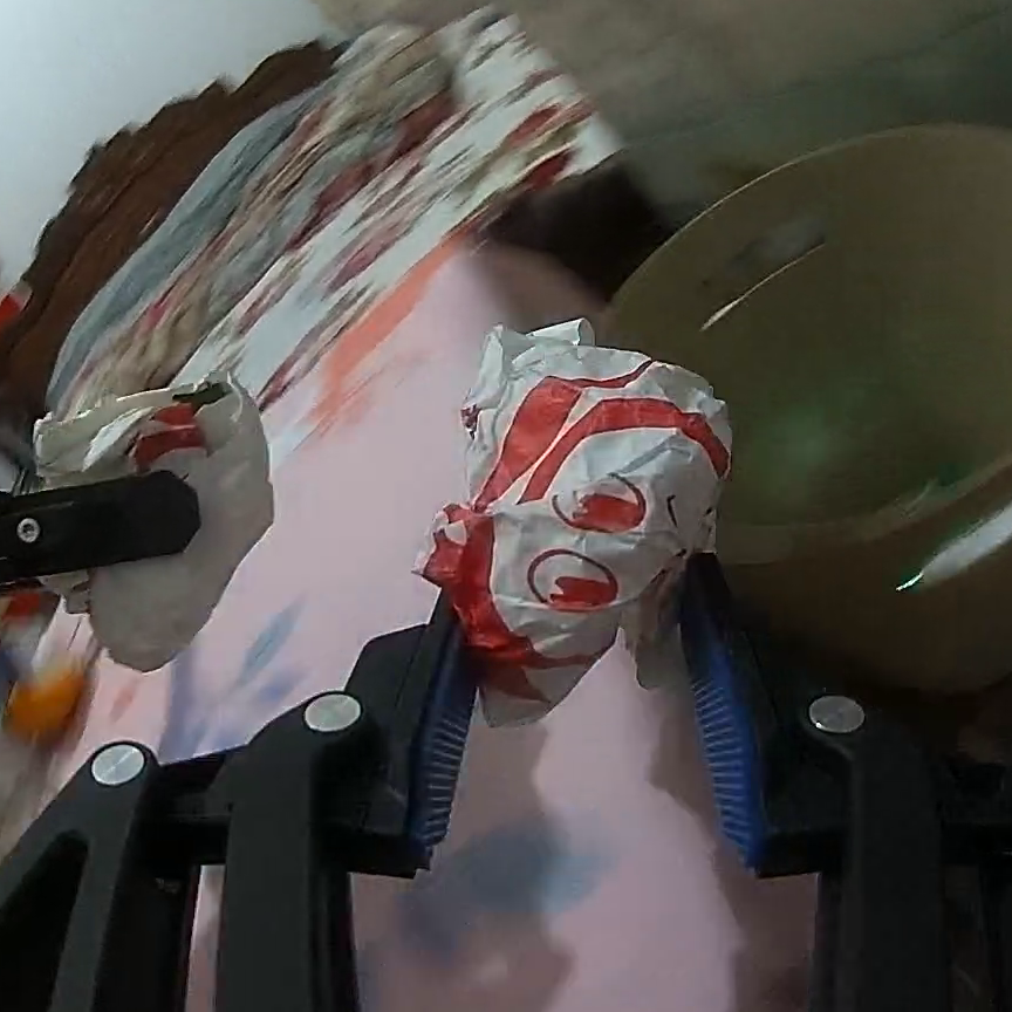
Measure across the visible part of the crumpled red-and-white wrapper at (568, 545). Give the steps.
Actual size ≈ 6.3 cm
Edge pixels: (519, 725), (623, 349)
Size in pixels = sqrt((623 - 519)^2 + (725 - 349)^2) = 390 px
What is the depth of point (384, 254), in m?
0.945
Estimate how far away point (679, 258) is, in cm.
33.8
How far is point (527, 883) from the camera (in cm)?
14.3
